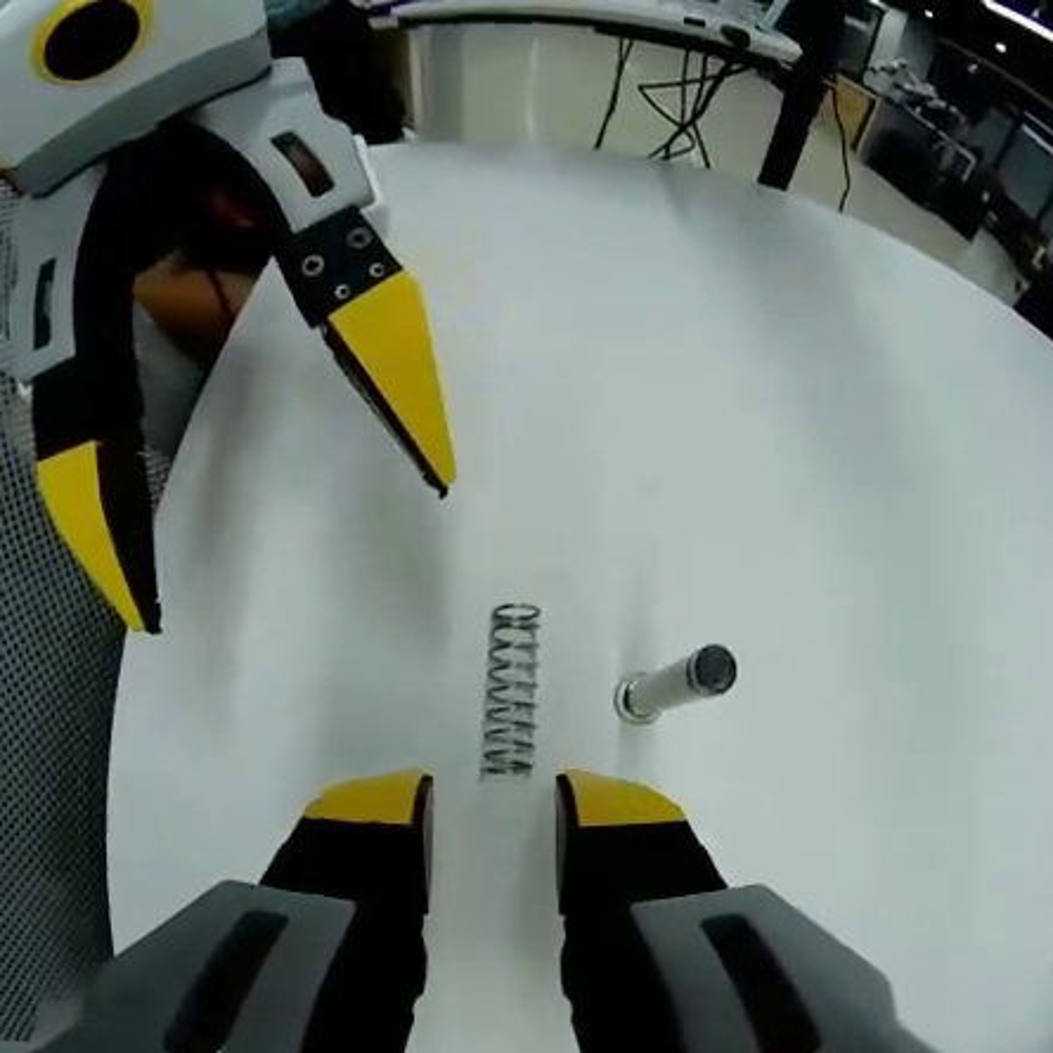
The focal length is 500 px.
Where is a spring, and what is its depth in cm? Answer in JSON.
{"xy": [517, 621], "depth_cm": 15.7}
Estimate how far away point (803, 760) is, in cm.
13.8
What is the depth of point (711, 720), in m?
0.145
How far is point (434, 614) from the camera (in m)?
0.162
